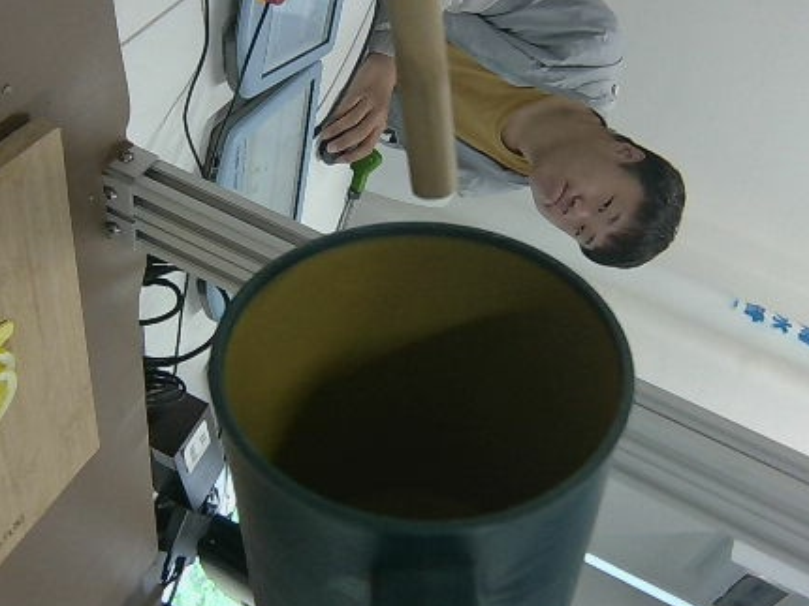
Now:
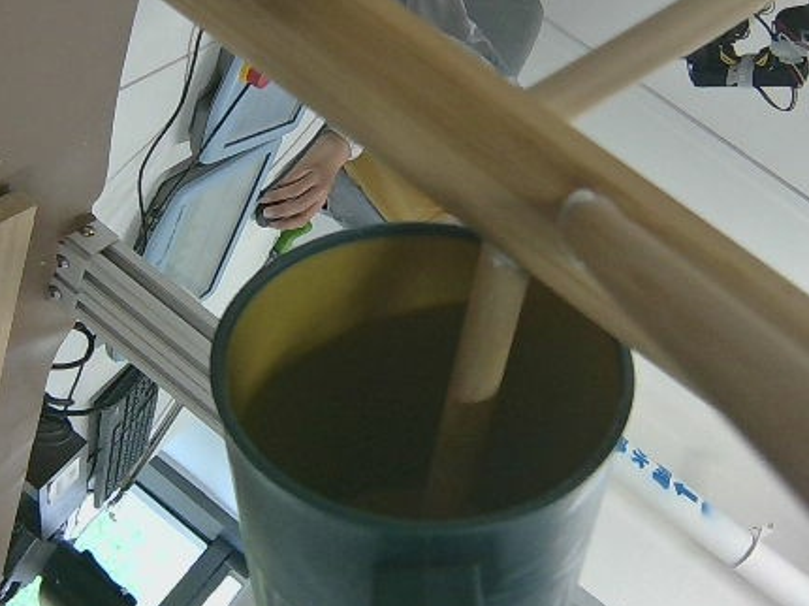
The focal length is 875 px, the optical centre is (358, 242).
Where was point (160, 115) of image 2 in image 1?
[189, 59]
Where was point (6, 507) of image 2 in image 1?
[138, 470]
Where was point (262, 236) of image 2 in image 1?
[333, 174]
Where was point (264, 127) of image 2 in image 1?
[299, 50]
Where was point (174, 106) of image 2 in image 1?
[200, 46]
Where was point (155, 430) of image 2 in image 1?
hidden
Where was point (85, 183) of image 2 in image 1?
[110, 108]
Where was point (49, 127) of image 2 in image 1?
[50, 44]
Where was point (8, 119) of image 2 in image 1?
[3, 38]
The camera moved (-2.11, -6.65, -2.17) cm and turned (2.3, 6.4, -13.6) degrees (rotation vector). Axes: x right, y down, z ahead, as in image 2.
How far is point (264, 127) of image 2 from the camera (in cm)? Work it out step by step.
Same point in image 1: (299, 50)
Lens distortion: small
Without the rotation = (299, 50) rotated by (-2.3, -6.4, 13.6) degrees = (245, 64)
Parallax in y = 64 - 127 = -63 px
Pixels from centre = 64 - 242 = -178 px
Depth = (focal length * move down - pixels from centre * move ahead) / parallax = (875 * (-6.65) - (-178) * (-2.17)) / (-63) = (-5818.75 - 386.26) / (-63) = -6205.01 / (-63) = 98.5 cm
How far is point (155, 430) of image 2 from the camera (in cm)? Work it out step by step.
Same point in image 1: hidden, so can't triangulate
Estimated depth: about 162.4 cm
